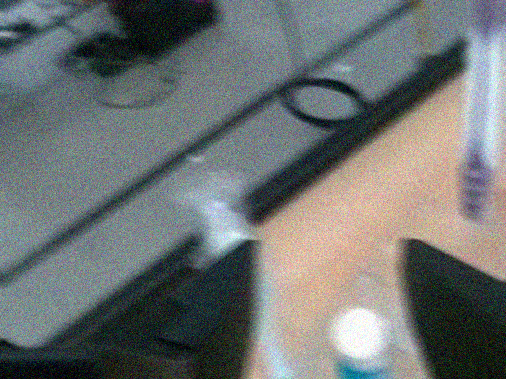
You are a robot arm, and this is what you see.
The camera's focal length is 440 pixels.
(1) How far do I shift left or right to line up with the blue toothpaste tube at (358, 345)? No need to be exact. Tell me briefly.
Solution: 2 cm right.
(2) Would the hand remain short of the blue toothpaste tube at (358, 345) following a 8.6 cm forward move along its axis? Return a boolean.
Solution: False
